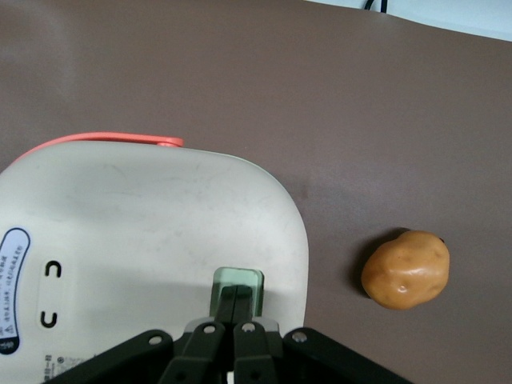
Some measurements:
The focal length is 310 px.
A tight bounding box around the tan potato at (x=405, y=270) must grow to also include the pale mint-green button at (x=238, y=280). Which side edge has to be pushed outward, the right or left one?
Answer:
Left.
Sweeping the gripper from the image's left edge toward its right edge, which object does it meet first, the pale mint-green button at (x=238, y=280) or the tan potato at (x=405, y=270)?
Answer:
The pale mint-green button.
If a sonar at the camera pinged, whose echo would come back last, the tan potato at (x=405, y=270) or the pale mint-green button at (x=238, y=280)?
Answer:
The tan potato.
